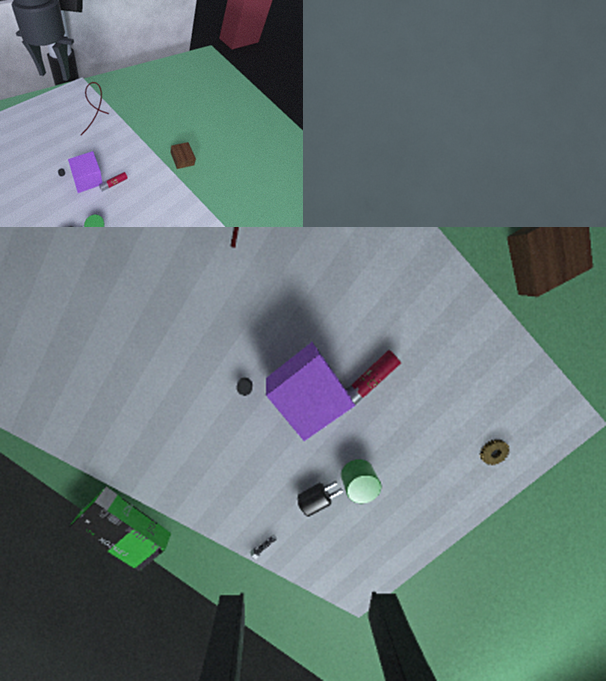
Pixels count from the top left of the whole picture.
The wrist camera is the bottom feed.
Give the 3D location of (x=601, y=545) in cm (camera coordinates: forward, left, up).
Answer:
(51.1, -41.5, -13.0)

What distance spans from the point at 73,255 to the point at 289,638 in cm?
55.9

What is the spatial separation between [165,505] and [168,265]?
0.258 metres

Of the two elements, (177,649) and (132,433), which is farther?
(177,649)

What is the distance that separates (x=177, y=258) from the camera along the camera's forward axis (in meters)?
0.305

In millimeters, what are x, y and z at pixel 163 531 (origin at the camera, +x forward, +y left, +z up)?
(429, 174, -99)

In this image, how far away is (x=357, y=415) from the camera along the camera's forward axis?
1.270 ft

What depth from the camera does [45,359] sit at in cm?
33.2

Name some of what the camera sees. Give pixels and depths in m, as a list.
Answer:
- block (552,250): 0.306 m
- battery (374,377): 0.351 m
- plug (316,499): 0.402 m
- box (121,529): 0.391 m
- bolt (262,547): 0.451 m
- cylinder (360,481): 0.384 m

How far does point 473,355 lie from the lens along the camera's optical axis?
0.369 meters

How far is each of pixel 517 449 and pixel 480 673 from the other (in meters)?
0.459

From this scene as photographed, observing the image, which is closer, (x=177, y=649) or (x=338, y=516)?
(x=338, y=516)

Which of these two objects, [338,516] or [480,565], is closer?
[338,516]

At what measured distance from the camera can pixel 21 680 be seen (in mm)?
425

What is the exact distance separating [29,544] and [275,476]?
1.443 ft

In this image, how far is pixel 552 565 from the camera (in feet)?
1.713

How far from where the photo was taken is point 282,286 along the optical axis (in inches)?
12.74

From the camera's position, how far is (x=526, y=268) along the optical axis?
0.318 m
